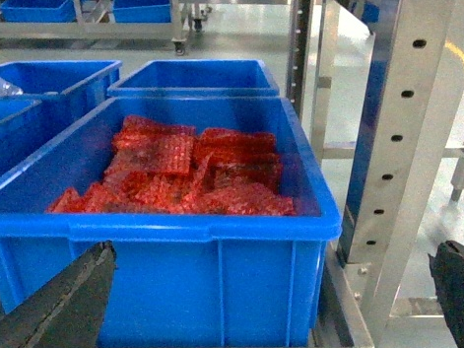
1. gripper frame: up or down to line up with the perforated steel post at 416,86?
down
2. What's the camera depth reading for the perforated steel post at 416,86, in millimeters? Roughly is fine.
387 mm
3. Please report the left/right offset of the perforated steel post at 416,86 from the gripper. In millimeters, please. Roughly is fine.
164 mm to the right
